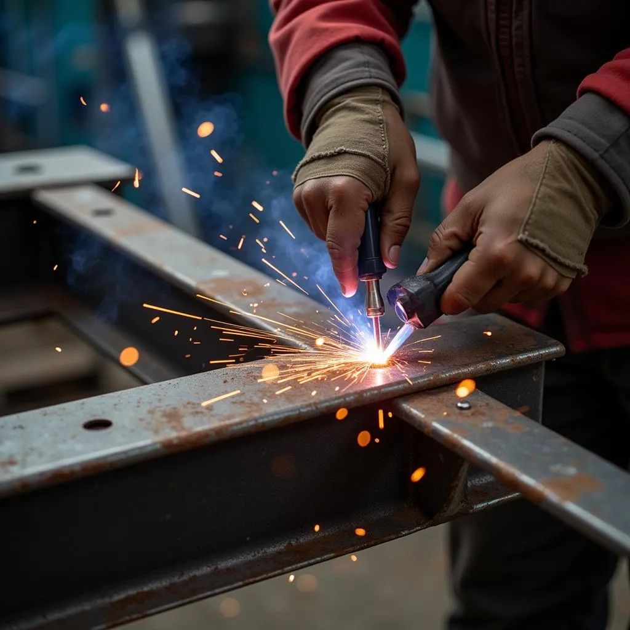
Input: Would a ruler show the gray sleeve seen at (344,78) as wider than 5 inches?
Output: no
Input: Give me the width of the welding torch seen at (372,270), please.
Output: 0.9 inches
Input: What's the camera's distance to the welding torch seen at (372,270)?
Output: 43.4 inches
